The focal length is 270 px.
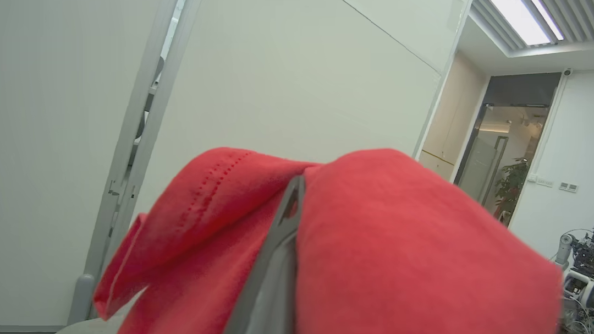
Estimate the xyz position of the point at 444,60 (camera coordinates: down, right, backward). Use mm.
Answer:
(-455, 634, -1132)

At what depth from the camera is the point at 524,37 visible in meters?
2.864

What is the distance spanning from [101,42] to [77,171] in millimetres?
319

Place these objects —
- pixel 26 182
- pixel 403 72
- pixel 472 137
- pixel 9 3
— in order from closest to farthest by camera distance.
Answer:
pixel 9 3
pixel 26 182
pixel 403 72
pixel 472 137

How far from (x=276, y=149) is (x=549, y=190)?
355.4cm

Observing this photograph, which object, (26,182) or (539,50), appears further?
(539,50)

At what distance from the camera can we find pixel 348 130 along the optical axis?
99.4 centimetres

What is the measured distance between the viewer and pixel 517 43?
301.6cm

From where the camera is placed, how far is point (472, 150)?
4077 millimetres

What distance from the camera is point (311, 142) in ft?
3.070

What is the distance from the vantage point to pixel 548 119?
309.7 centimetres

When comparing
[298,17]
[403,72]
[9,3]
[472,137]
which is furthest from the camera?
[472,137]

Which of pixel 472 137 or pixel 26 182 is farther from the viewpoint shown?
pixel 472 137

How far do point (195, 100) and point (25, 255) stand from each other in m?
0.573

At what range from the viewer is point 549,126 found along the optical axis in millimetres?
3072

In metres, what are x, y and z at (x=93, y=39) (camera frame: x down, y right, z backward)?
(-0.300, -0.478, -0.616)

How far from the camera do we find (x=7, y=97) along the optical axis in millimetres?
567

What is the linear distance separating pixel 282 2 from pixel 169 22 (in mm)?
326

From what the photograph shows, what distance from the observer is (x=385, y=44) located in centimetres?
98.1

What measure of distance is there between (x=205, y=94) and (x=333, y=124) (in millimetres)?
441

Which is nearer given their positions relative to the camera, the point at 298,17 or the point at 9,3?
the point at 9,3

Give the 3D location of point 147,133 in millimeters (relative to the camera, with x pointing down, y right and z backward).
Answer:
(-89, -396, -713)

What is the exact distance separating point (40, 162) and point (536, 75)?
187.10 inches
